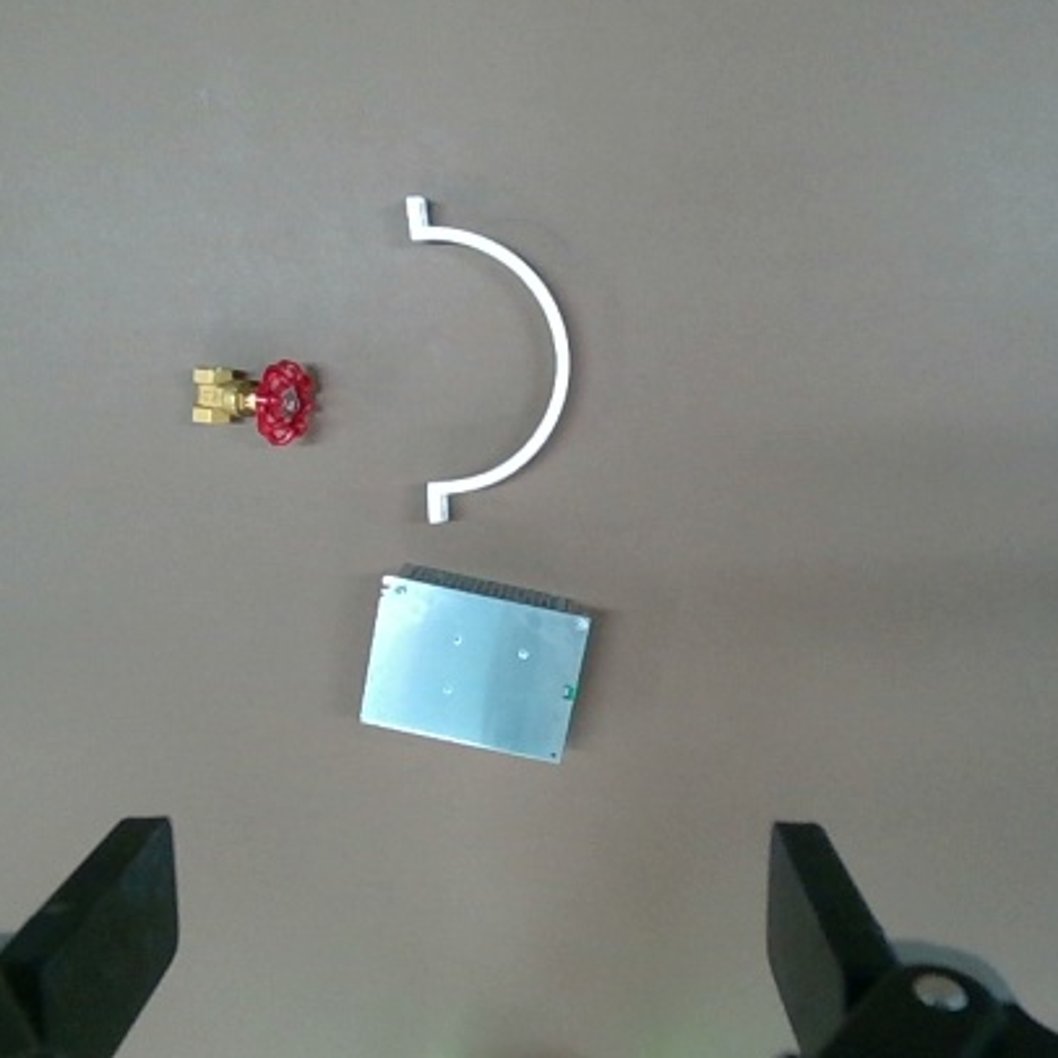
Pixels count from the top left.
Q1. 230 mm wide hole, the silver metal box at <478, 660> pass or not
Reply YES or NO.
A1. YES

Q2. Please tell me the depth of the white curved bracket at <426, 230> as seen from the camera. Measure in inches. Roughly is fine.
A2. Somewhere near 24 in.

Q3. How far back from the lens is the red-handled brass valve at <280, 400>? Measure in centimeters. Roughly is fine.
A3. Approximately 61 cm.

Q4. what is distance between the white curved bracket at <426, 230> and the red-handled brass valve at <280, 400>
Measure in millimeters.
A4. Approximately 133 mm.

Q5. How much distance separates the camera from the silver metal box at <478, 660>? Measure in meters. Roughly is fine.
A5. 0.63 m or so.

